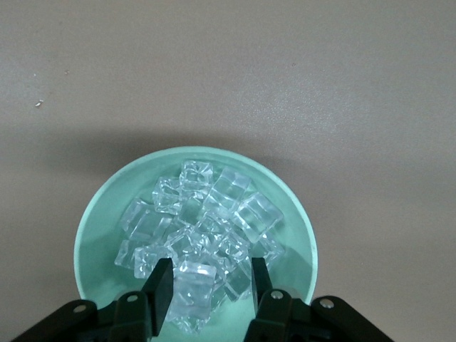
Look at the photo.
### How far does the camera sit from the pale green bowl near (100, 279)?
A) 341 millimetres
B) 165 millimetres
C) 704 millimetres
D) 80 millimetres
B

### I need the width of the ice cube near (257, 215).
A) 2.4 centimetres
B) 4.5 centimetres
A

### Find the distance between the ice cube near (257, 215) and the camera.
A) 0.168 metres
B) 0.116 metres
A

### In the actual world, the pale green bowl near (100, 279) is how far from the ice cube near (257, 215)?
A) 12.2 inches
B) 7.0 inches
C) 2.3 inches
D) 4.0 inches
D

